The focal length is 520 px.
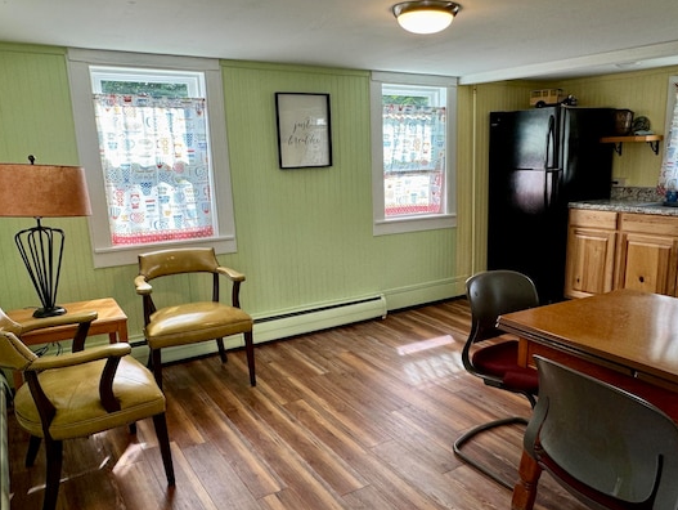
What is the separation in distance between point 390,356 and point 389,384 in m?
0.48

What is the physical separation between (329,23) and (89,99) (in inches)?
63.6

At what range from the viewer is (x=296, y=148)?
158 inches

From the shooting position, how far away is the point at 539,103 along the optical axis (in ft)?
15.7

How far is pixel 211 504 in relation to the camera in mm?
2157

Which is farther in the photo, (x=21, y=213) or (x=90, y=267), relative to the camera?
(x=90, y=267)

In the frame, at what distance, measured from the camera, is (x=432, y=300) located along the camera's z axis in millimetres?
4935

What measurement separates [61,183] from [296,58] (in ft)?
5.93

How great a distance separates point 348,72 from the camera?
414cm

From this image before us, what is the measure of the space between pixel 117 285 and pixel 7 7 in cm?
173

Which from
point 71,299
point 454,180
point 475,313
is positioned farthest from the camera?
point 454,180

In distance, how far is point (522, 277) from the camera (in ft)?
8.36

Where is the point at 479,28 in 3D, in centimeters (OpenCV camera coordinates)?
(77, -124, 282)

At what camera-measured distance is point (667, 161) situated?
4228mm

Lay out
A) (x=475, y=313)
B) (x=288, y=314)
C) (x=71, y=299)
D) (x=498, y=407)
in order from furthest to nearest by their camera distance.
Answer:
(x=288, y=314) → (x=71, y=299) → (x=498, y=407) → (x=475, y=313)

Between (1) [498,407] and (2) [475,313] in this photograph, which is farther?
(1) [498,407]

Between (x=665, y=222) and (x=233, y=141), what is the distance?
129 inches

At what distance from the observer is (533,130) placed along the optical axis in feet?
14.6

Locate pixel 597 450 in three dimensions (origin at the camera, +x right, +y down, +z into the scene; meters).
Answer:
(0.71, 0.53, 1.37)

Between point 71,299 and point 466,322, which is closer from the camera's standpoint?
point 71,299

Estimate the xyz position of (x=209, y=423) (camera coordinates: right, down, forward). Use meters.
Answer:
(-0.71, 0.92, 2.84)

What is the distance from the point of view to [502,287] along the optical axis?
2.49 metres

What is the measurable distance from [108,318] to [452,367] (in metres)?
2.13
